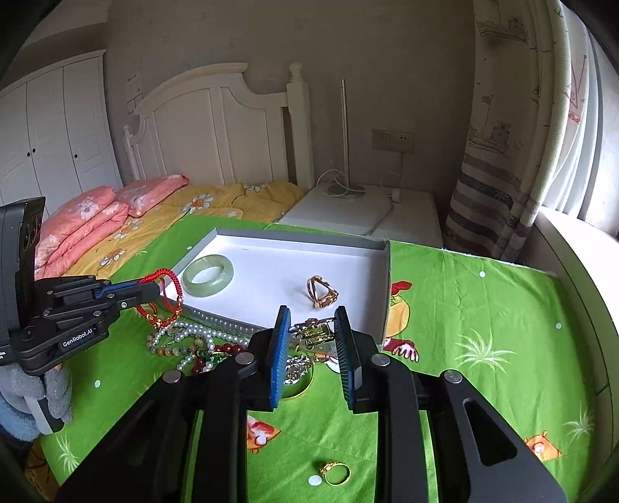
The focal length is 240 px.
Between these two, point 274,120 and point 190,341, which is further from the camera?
point 274,120

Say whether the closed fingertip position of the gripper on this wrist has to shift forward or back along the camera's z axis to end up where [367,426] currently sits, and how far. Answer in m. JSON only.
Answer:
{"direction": "forward", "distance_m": 0.029}

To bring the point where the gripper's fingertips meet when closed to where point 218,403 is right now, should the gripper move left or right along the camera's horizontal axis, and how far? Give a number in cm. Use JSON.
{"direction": "left", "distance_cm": 2.6}

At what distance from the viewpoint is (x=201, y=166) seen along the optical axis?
1212mm

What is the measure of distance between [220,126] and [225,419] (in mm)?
1283

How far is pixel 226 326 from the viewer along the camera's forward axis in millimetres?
236

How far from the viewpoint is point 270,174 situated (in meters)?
1.097

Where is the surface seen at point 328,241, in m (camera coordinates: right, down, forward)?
(0.024, -0.021, 0.345)

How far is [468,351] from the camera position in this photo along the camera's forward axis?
0.646ft

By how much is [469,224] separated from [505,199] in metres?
0.140

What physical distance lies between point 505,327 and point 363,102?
90.6 cm

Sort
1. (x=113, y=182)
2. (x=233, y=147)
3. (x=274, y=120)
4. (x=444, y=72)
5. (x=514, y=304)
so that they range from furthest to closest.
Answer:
(x=113, y=182), (x=233, y=147), (x=274, y=120), (x=444, y=72), (x=514, y=304)

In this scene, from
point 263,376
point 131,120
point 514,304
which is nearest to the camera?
point 263,376

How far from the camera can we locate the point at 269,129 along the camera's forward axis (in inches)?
37.96

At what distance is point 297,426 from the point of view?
6.45 inches

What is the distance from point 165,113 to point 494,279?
1674 millimetres

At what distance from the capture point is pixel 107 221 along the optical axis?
0.921 meters

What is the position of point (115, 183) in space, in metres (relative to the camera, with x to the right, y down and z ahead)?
(-1.870, -0.696, 1.628)

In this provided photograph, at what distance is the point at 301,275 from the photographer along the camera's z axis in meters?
0.320

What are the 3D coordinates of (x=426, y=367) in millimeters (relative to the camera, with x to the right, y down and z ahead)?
(111, 108, 194)

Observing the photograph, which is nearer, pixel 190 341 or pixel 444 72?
pixel 190 341

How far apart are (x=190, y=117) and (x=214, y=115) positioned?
18.9 cm

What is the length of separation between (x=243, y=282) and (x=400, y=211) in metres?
0.626

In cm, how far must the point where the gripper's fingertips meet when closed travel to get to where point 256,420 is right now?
12.4

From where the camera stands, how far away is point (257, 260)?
1.162ft

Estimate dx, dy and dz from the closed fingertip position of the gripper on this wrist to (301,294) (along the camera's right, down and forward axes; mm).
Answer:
(-13, 11, 161)

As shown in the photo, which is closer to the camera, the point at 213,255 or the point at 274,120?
the point at 213,255
